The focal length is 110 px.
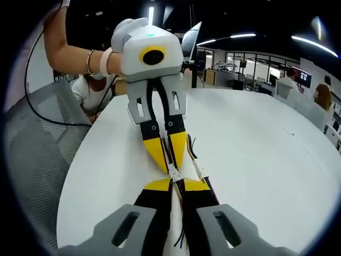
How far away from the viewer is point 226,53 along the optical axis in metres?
4.773

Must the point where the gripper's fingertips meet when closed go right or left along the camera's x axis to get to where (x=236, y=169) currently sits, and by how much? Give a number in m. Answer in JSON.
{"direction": "right", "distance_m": 0.085}

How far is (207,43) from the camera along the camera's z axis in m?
4.520

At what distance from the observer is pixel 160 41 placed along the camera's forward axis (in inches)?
3.29

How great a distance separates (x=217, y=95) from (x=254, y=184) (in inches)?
17.71

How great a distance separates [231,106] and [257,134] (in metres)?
0.171

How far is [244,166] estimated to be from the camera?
150mm

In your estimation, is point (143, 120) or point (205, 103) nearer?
point (143, 120)

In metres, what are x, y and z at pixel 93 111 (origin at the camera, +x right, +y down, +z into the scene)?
(-0.546, -0.128, 0.614)

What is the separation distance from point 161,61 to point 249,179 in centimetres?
19.5

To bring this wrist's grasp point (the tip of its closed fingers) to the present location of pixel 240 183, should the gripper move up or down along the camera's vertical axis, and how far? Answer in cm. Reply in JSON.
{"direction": "down", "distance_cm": 2.0}

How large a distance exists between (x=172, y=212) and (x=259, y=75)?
6170 millimetres

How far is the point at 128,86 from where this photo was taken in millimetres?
136

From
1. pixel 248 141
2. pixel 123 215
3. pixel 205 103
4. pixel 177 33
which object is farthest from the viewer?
pixel 177 33

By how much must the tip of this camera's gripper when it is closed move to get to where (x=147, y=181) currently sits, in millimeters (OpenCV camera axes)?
(-47, 13, 7)

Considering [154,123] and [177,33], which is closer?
[154,123]

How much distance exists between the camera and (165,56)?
10.0 cm

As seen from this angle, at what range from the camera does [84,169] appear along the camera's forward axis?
13.5 centimetres

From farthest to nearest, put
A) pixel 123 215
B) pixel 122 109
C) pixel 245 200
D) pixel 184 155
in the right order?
pixel 122 109, pixel 184 155, pixel 245 200, pixel 123 215

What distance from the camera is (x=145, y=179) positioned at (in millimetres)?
136

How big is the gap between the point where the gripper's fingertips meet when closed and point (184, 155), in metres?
0.052

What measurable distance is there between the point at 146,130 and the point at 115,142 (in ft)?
0.361

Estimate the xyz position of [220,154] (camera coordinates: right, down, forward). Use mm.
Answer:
(77, 41, 177)

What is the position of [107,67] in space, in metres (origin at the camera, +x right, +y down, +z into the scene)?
(-0.128, -0.120, 0.163)

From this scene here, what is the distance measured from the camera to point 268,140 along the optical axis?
20.1 centimetres

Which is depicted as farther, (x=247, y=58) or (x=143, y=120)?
(x=247, y=58)

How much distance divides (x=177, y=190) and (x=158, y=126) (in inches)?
3.18
